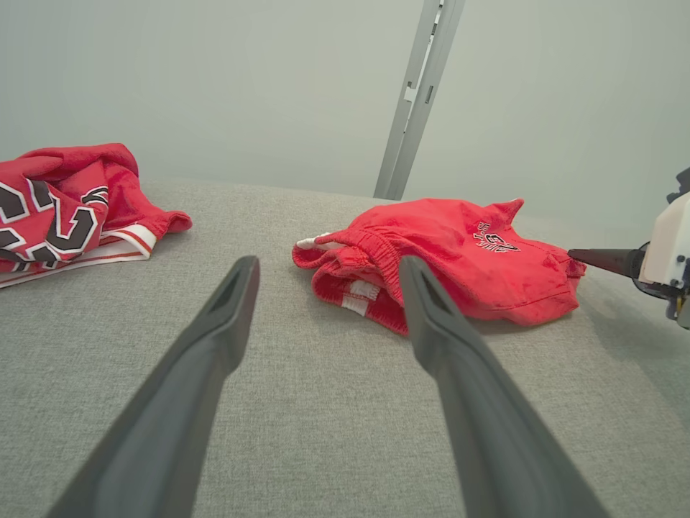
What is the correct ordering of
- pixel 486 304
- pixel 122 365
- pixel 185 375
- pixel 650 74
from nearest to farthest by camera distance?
1. pixel 185 375
2. pixel 122 365
3. pixel 486 304
4. pixel 650 74

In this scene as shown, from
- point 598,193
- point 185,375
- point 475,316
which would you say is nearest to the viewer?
point 185,375

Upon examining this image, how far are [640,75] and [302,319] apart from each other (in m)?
0.987

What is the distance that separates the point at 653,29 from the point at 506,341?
88.5 centimetres

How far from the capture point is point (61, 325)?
0.218 meters

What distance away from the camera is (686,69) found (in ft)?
2.632

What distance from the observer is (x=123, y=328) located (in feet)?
0.742

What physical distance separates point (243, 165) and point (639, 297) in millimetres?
695

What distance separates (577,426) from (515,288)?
0.103 m

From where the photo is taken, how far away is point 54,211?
24.1 cm

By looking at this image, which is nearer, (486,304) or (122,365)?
(122,365)

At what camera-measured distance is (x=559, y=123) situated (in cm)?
82.7

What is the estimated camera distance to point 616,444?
247mm

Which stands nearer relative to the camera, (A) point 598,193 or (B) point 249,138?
(B) point 249,138

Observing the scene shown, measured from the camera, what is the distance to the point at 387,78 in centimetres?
70.8

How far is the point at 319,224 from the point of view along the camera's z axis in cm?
39.8

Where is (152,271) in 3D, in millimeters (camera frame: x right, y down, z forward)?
(-157, 10, 274)

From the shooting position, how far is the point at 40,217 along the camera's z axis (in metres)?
0.233

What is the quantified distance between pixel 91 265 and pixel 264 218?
173 mm

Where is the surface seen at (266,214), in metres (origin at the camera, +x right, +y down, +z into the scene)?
(-0.090, -0.051, 0.395)

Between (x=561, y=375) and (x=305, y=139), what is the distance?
24.75 inches

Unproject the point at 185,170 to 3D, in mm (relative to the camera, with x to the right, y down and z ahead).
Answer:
(-343, -191, 729)

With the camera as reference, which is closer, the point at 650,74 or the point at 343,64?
the point at 343,64
